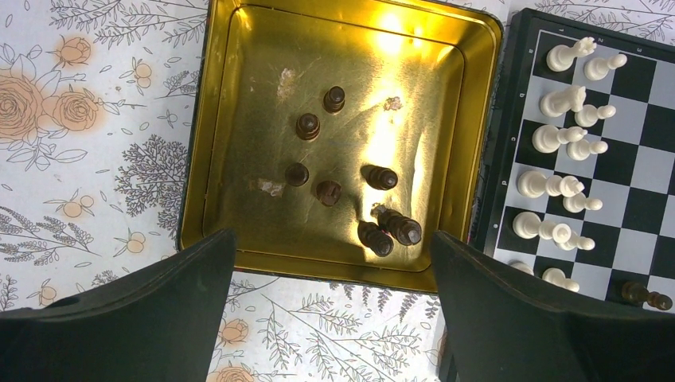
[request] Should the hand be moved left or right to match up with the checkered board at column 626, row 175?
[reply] right
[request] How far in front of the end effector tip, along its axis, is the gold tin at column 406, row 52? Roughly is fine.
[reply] 15 cm
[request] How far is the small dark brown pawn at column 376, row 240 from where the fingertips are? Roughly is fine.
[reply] 6 cm
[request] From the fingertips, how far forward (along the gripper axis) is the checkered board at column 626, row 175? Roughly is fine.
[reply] 9 cm
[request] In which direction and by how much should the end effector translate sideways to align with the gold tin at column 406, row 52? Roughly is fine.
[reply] right by 5 cm
